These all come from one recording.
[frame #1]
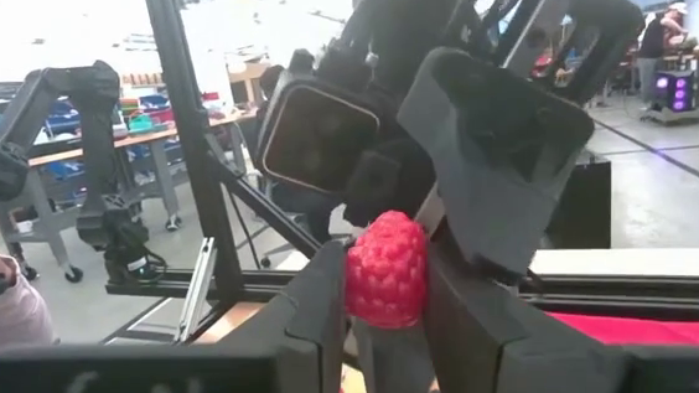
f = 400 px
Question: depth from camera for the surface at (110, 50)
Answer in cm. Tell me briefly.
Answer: 406 centimetres from the camera.

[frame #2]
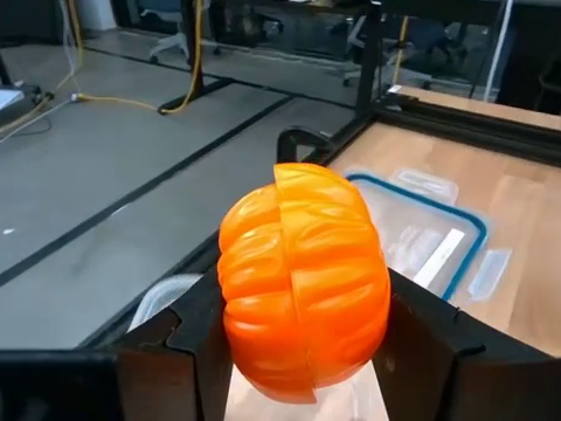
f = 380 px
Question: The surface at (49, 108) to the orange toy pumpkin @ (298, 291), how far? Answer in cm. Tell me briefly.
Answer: Best guess: 332 centimetres.

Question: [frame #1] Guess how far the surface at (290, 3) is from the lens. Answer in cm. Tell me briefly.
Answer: It's about 405 centimetres away.

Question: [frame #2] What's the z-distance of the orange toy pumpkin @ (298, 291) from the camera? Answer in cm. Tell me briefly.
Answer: About 7 centimetres from the camera.

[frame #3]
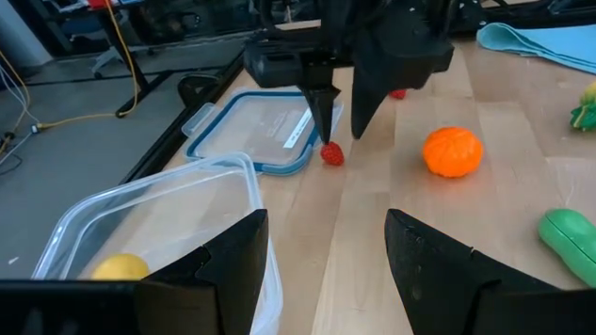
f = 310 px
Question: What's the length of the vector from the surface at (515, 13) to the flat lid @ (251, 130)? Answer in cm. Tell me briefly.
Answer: Roughly 45 centimetres.

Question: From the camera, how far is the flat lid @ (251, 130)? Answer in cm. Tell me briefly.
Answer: About 41 centimetres.

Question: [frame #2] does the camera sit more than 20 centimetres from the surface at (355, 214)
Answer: No.

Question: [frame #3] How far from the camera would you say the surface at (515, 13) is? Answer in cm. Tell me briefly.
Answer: Somewhere near 48 centimetres.

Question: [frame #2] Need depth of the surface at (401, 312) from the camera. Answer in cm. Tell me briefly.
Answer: The surface at (401, 312) sits about 8 centimetres away.

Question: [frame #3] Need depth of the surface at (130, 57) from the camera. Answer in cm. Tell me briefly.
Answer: Depth: 246 centimetres.

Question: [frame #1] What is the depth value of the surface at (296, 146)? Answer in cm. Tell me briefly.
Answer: About 17 centimetres.

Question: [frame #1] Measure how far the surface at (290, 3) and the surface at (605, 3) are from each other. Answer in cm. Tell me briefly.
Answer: That's roughly 441 centimetres.

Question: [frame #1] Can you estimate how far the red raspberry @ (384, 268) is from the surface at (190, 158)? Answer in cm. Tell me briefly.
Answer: approx 55 centimetres

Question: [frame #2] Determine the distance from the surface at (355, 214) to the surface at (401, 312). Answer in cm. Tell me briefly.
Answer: Roughly 2 centimetres.

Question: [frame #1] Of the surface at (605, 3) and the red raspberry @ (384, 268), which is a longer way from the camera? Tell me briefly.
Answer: Looks like the surface at (605, 3).

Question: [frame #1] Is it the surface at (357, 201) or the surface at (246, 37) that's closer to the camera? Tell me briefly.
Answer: The closer one is the surface at (357, 201).

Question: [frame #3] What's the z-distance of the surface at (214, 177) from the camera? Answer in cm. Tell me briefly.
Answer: Depth: 28 centimetres.

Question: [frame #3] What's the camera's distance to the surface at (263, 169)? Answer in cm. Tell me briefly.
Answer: Its depth is about 35 centimetres.

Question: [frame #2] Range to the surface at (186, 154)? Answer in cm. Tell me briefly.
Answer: It's roughly 221 centimetres from the lens.

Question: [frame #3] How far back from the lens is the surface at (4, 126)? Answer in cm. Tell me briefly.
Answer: Somewhere near 288 centimetres.

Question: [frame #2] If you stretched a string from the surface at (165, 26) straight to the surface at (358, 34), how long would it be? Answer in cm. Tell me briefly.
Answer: I get 220 centimetres.

